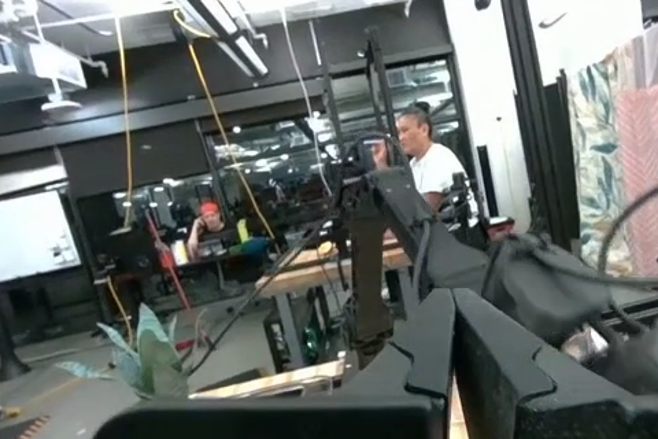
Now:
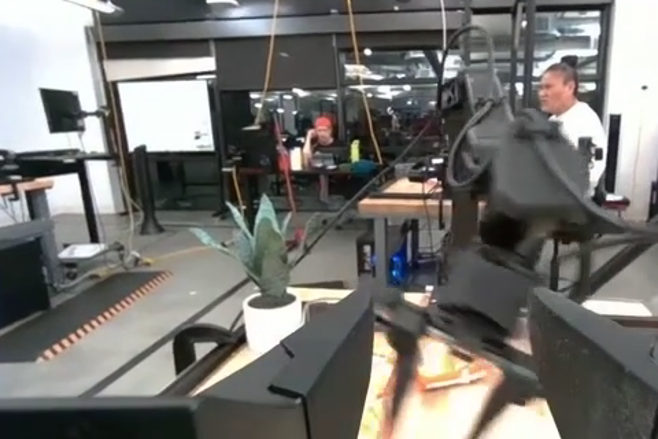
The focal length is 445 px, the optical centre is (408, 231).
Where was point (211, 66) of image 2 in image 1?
[61, 174]
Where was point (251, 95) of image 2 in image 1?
[115, 195]
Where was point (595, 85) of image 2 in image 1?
[458, 123]
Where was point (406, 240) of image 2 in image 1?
[315, 309]
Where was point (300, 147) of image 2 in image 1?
[184, 239]
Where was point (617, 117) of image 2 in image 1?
[483, 148]
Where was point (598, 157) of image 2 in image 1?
[474, 188]
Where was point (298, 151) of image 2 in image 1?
[180, 244]
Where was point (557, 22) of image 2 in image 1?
[411, 74]
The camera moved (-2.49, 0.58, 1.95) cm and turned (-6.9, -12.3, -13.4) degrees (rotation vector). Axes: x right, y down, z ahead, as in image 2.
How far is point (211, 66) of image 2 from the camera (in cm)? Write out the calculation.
Same point in image 1: (61, 174)
Lens distortion: small
With the camera's turn undone = (61, 174) rotated by (6.9, 12.3, 13.4) degrees = (211, 68)
Parallax in y = 68 − 66 = 2 px, too small to triangulate
Depth by eye ≈ 444.7 cm
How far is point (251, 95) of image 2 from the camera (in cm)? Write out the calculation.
Same point in image 1: (115, 195)
Lens distortion: small
With the camera's turn undone = (115, 195) rotated by (6.9, 12.3, 13.4) degrees = (251, 96)
Parallax in y = 96 − 95 = 1 px, too small to triangulate
Depth by eye ≈ 446.5 cm
